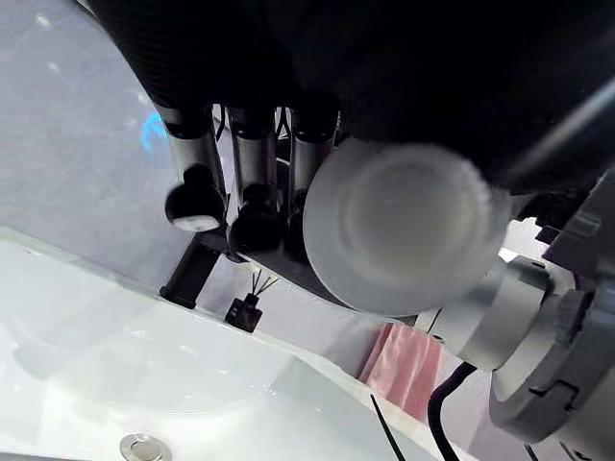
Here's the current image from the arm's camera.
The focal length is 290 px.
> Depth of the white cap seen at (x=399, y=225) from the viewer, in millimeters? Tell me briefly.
54 millimeters or so.
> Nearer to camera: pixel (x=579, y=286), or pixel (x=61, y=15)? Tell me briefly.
The nearer one is pixel (x=579, y=286).
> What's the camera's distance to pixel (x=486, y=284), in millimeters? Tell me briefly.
163 millimeters or so.
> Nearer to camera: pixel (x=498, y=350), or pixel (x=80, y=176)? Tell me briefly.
pixel (x=498, y=350)
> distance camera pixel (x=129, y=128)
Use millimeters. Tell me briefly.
The camera is 400 millimeters from pixel (x=129, y=128).
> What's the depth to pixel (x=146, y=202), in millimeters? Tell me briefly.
The camera is 421 millimeters from pixel (x=146, y=202).
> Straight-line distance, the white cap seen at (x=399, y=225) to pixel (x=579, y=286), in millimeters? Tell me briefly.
Best guess: 137 millimeters.
